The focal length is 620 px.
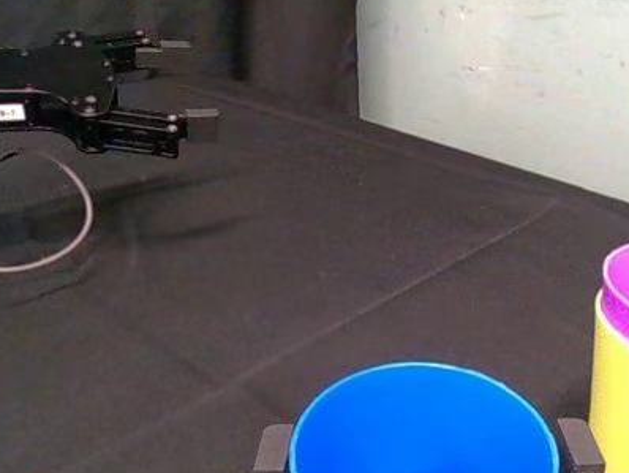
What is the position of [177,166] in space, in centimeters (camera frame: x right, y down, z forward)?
(-11.6, -5.9, 56.0)

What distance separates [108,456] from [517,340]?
0.652 feet

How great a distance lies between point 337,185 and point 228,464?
297mm

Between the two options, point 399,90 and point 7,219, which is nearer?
point 7,219

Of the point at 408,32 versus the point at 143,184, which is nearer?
the point at 143,184

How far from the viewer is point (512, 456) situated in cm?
16.3

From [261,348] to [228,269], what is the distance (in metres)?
0.088

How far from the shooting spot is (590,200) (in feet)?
1.513

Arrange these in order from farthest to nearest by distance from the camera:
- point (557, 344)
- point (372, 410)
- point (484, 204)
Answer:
point (484, 204), point (557, 344), point (372, 410)

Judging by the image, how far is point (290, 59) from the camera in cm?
91.6

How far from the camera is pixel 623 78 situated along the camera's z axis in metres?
0.697

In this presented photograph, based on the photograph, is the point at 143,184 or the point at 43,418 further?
the point at 143,184

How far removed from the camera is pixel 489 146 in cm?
88.5

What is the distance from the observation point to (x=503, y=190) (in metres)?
0.487

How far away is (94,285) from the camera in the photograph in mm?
380

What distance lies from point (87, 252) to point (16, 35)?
44.1 cm

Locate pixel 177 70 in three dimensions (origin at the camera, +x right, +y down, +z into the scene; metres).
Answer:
(-0.179, -0.218, 0.875)

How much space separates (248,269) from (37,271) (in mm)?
129

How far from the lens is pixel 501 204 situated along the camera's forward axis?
46.2cm

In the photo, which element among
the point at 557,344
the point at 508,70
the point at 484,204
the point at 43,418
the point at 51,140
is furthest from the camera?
the point at 508,70

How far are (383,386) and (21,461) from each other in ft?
0.552

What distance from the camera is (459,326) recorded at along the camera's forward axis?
0.323m

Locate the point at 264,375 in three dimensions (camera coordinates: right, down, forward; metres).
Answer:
(-0.023, 0.066, 0.295)
